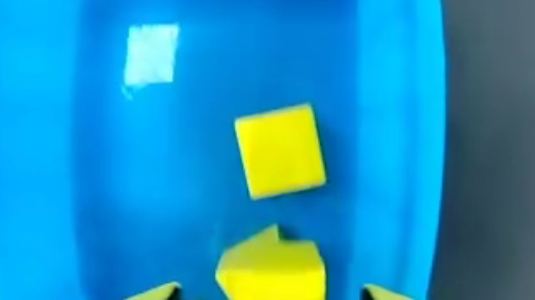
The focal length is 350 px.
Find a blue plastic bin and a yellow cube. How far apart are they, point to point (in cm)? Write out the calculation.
Blue plastic bin: at (156, 10), depth ≈ 15.9 cm
Yellow cube: at (277, 141), depth ≈ 14.6 cm
Offset in the image plane ≈ 9.1 cm
Depth offset = 15.9 - 14.6 = 1.3 cm
Total distance = √(offset in the image plane² + depth offset²) = √(9.1² + 1.3²) = 9.2 cm
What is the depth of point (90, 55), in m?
0.162
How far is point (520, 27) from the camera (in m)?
0.157
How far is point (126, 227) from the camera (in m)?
0.167
